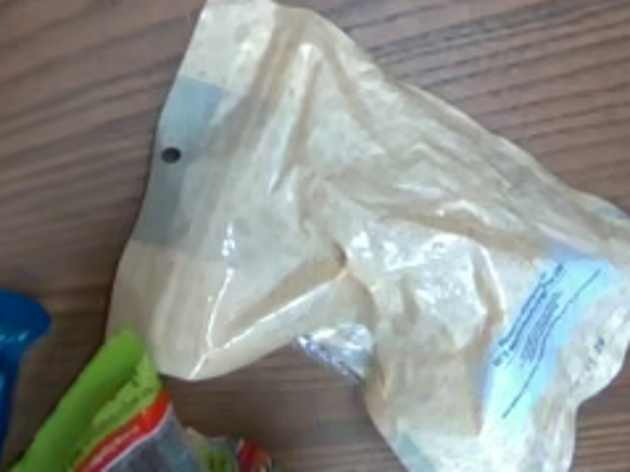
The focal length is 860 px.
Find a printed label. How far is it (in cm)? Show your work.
Location: (573, 280)
Endpoints: (488, 414), (589, 259)
Size in pixels = sqrt((589 - 488)**2 + (414 - 259)**2) = 185 px
True size ~ 7.0 cm
Depth = focal length * true size / size in pixels = 860 * 7.0 / 185 = 32.5 cm
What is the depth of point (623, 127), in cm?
36.1
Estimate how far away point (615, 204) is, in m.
0.361
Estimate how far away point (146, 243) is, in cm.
32.6
